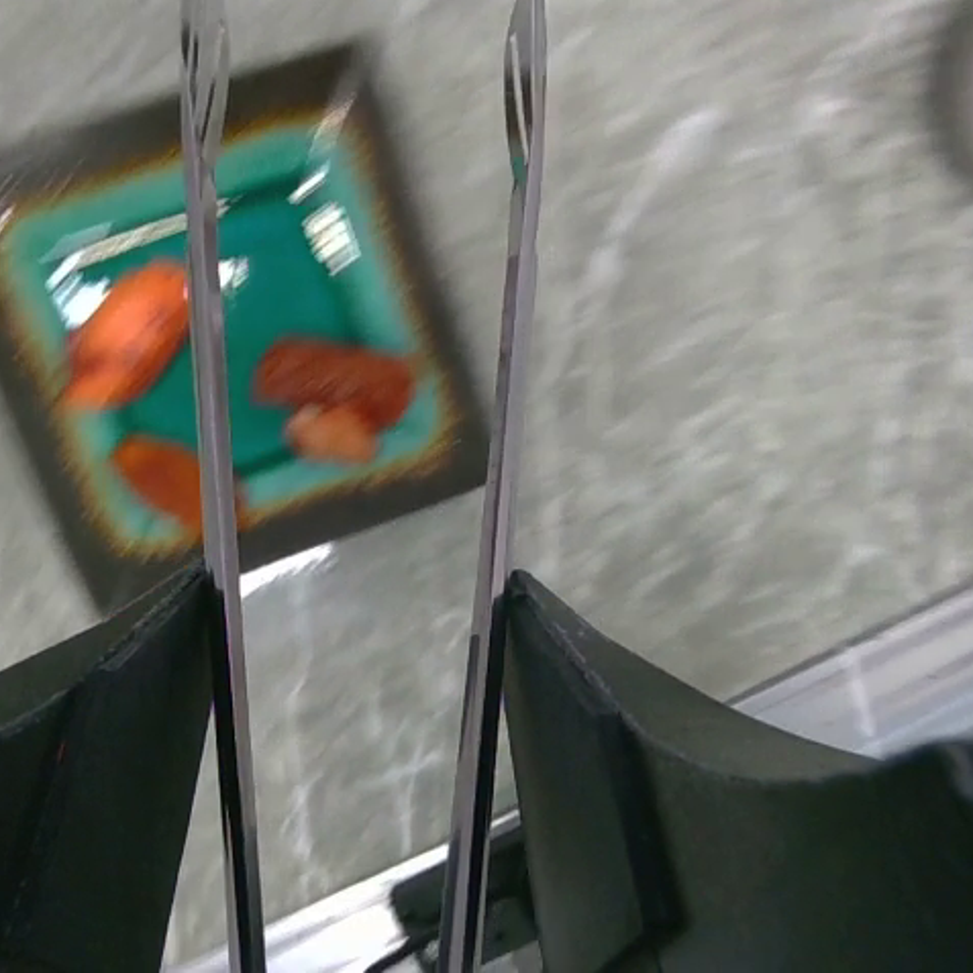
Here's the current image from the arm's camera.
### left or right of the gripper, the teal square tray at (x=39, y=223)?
Left.

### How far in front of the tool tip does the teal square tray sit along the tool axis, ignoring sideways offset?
About 22.2 cm.

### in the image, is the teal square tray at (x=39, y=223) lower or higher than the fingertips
Higher.

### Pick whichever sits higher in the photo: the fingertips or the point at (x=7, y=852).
The fingertips.

